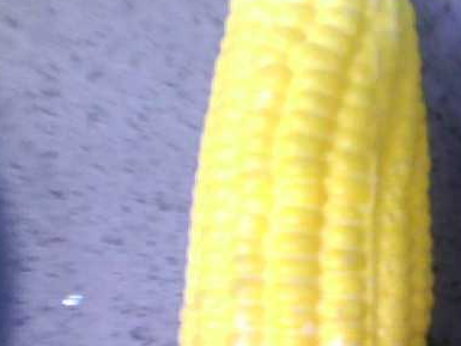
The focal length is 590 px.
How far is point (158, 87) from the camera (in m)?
0.180
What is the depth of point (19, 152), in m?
0.194
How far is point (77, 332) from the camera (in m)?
0.183
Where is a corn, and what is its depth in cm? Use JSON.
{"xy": [308, 293], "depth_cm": 9.1}
